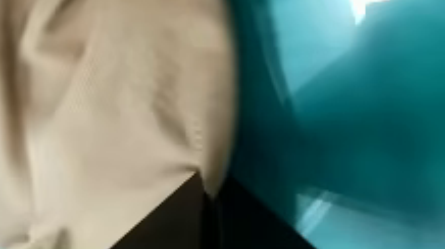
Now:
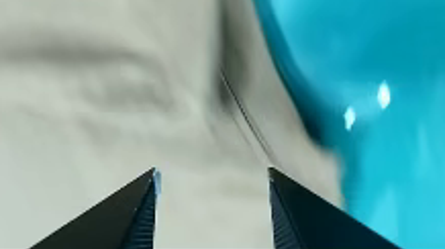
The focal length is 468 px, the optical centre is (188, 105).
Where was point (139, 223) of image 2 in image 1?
on the gripper
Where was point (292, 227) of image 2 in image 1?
on the gripper
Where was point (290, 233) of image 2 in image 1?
on the gripper
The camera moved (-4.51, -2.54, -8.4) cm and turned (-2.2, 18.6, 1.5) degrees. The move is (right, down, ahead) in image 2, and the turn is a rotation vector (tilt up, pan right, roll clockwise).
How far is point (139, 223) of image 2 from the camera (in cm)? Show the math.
In image 1: it moves with the camera, so can't triangulate
Estimated depth ≈ 13.9 cm
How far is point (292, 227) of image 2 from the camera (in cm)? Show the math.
In image 1: it moves with the camera, so can't triangulate
Estimated depth ≈ 13.0 cm
